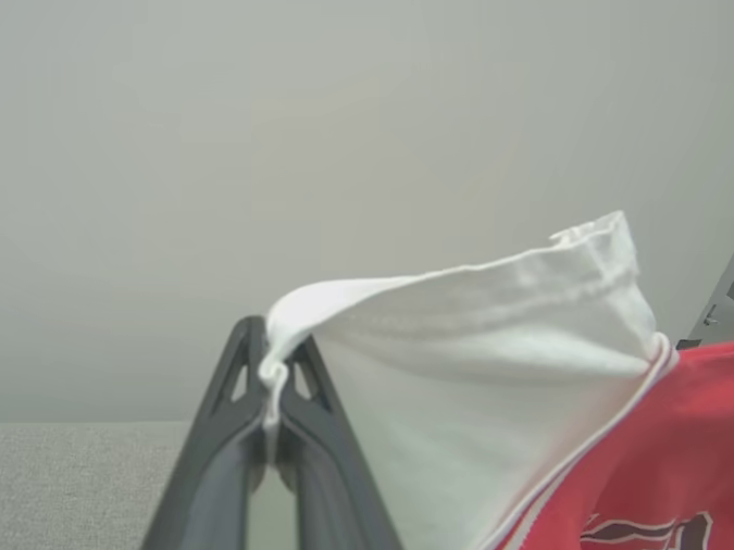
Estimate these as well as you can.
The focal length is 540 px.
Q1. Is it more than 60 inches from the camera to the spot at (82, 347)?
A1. No.

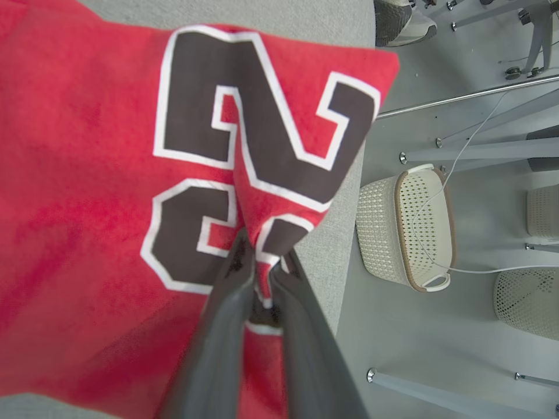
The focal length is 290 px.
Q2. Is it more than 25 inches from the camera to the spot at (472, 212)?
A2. Yes.

